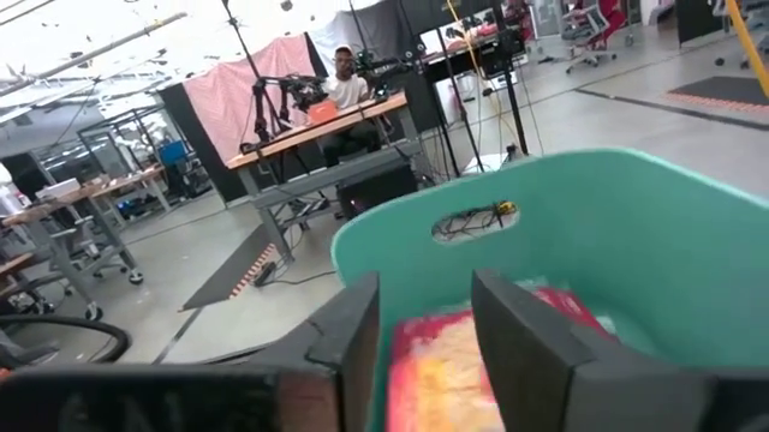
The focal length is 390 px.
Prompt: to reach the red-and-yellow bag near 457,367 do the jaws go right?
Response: Yes

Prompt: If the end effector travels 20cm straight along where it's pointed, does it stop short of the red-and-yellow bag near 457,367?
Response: No

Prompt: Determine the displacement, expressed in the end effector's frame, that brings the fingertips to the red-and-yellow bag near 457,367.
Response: 2.7cm right, 8.9cm down and 6.7cm forward

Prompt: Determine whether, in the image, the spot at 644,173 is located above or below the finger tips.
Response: Above

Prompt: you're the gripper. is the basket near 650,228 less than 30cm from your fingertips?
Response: Yes

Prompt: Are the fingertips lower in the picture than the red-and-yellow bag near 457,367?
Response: No

